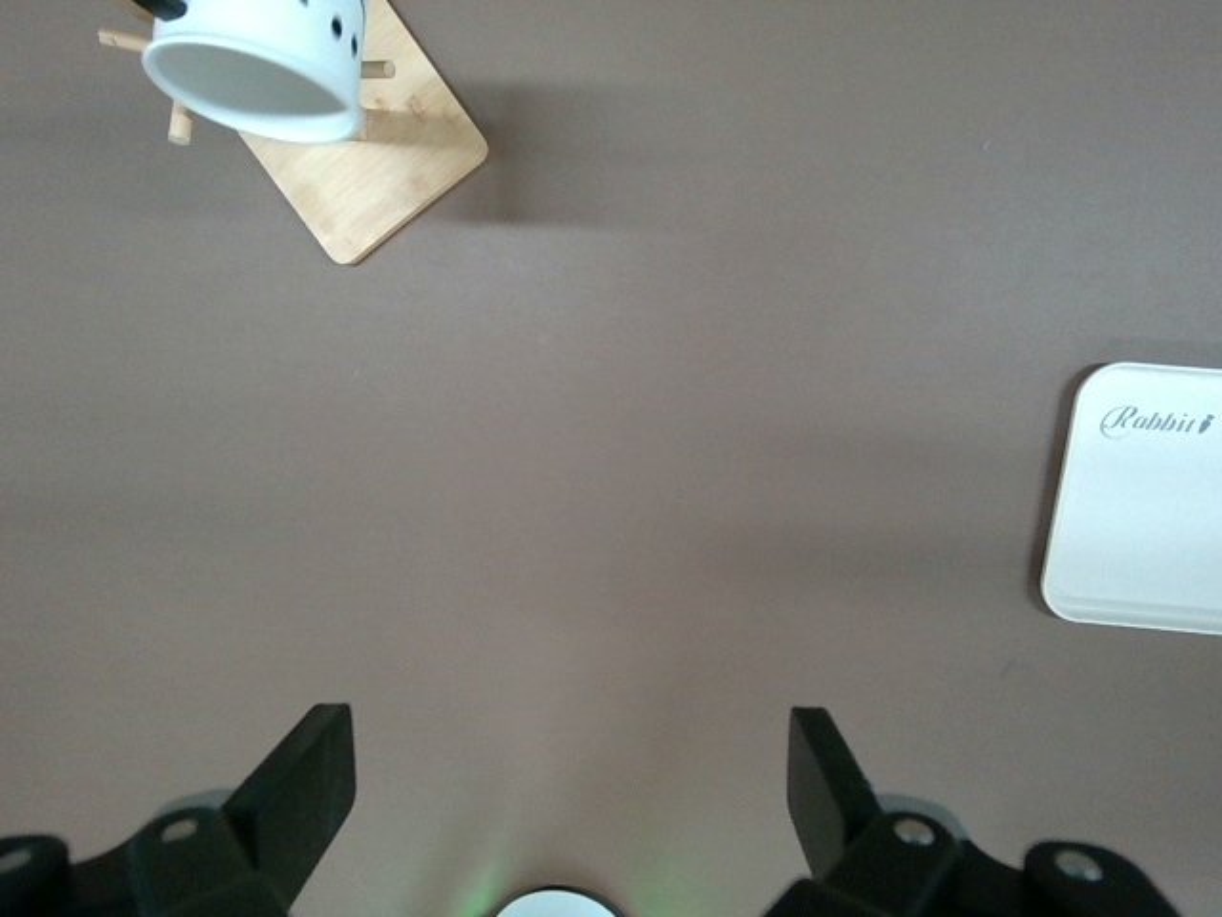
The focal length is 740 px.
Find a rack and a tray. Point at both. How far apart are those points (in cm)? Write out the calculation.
Rack: at (379, 165), depth ~ 59.5 cm
Tray: at (1144, 501), depth ~ 61.4 cm
Gap in the image plane ~ 69.0 cm
Depth gap = 61.4 - 59.5 = 1.9 cm
Distance = sqrt(gap in the image plane**2 + depth gap**2) = sqrt(69.0**2 + 1.9**2) = 69.0 cm
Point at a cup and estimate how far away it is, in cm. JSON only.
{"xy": [256, 69], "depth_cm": 32.3}
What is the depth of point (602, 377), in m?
0.625
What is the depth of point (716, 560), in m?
0.648
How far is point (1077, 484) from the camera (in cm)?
61.4
